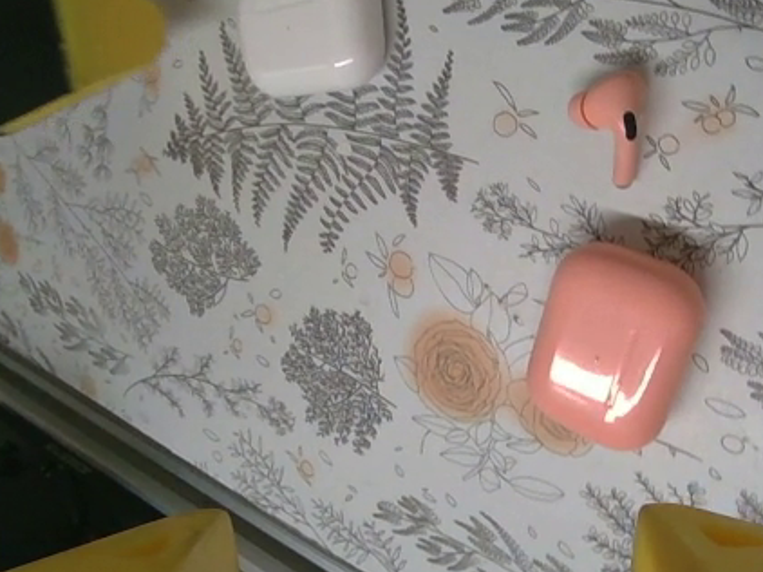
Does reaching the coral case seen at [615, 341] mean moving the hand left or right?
right
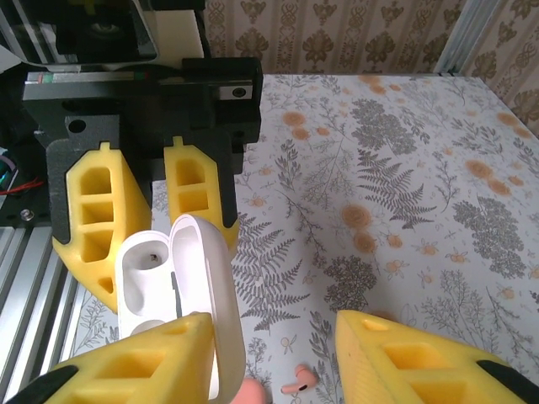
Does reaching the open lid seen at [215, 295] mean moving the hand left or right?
left
